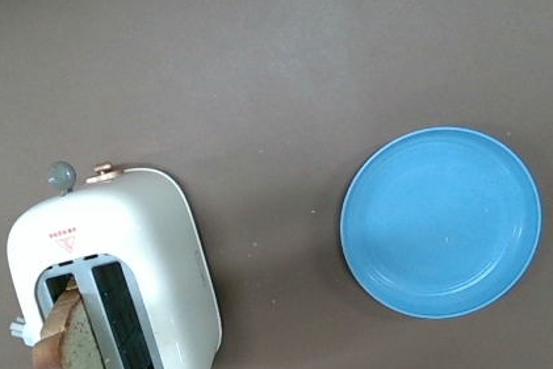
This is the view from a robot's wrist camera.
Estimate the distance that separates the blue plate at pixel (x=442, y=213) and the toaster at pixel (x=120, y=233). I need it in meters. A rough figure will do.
0.33
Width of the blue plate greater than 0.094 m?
Yep.
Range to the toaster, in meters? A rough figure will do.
0.40
